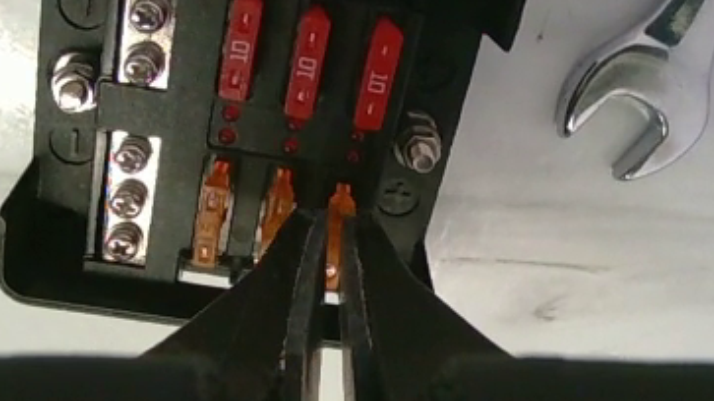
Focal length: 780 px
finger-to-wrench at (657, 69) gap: 85 mm
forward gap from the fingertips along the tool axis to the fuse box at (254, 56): 16 mm
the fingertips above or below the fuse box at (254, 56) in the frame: below
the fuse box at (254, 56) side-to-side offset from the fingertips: left 10 mm
